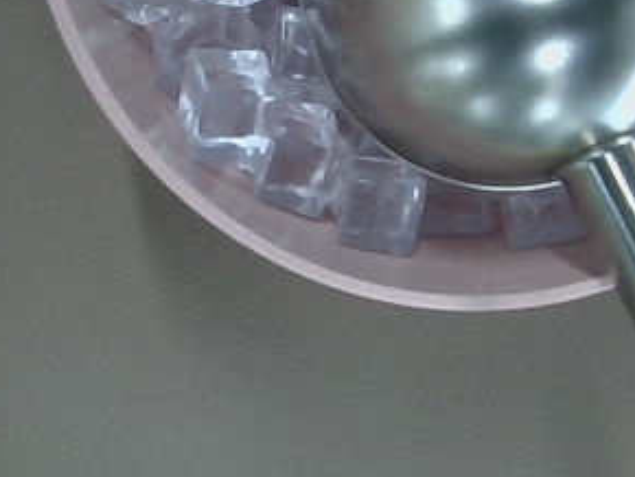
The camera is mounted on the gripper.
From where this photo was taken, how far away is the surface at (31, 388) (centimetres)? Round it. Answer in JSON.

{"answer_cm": 31}

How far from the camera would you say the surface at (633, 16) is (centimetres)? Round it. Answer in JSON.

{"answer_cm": 22}

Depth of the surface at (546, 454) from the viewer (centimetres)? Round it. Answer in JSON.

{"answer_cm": 34}

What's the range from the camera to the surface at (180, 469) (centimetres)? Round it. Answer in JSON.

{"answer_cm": 32}

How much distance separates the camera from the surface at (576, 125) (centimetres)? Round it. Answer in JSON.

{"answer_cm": 22}

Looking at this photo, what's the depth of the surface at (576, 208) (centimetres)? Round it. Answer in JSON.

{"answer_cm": 23}

